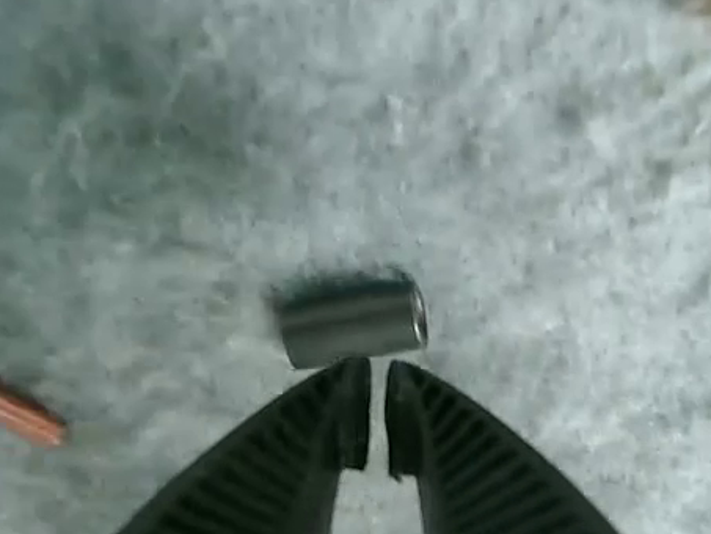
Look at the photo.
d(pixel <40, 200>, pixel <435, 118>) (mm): 104
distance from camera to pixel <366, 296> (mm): 179
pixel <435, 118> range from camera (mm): 165
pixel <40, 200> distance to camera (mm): 191
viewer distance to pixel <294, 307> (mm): 186
